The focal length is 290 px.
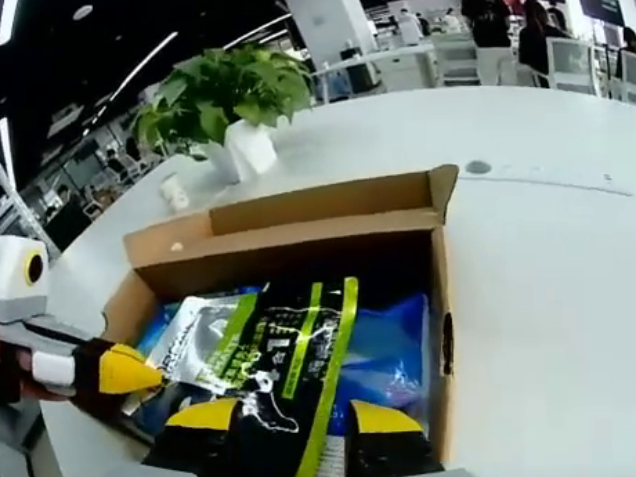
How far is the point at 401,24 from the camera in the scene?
3925 millimetres

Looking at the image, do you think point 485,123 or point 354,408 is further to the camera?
point 485,123

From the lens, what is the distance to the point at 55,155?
12.760 feet

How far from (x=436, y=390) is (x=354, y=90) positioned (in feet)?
14.408

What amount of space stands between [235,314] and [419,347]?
0.123 meters

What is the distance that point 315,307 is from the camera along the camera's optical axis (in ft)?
0.567

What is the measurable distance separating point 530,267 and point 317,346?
7.91 inches

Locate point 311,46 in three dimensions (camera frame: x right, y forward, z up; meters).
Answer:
(-0.032, 4.428, 3.457)

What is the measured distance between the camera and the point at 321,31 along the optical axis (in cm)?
417.8

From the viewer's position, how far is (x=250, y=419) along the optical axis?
0.129m

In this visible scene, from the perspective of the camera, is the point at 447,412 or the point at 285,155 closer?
the point at 447,412

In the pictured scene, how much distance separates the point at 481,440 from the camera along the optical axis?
0.125 metres

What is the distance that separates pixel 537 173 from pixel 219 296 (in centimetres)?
40.7

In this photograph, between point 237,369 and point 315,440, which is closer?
point 315,440

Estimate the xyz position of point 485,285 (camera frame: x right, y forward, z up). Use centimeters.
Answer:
(14.2, 21.5, -3.6)

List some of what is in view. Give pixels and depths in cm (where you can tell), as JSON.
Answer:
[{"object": "white table", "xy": [585, 324]}, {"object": "potted plant", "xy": [226, 96], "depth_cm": 47.3}, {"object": "open cardboard box", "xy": [309, 208], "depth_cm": 35.0}]

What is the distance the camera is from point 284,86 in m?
0.506

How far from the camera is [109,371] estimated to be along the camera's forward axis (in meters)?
0.139
